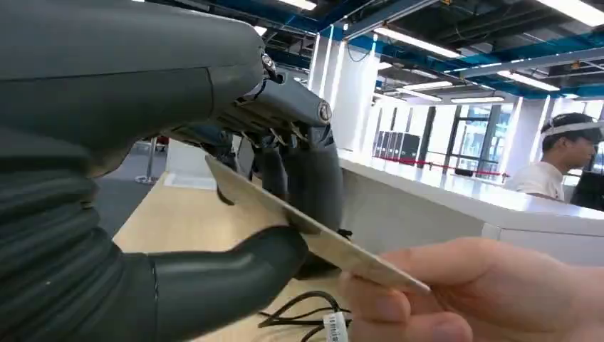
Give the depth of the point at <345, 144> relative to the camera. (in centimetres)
320.1 centimetres.
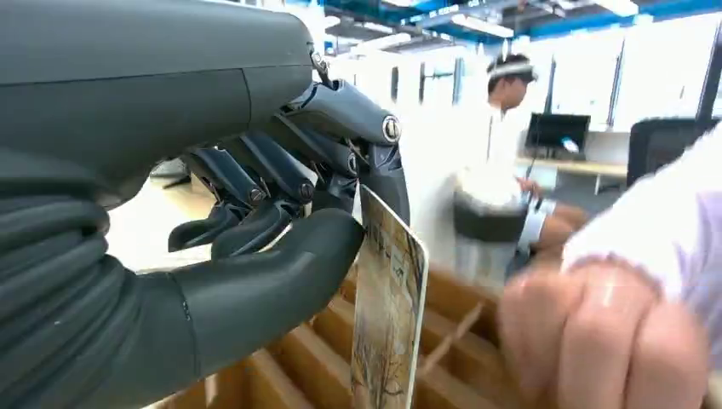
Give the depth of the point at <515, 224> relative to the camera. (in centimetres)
38.1 centimetres.
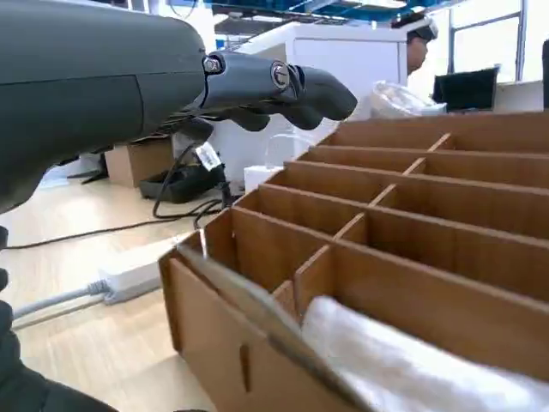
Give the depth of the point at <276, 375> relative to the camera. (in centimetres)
13.8 centimetres.
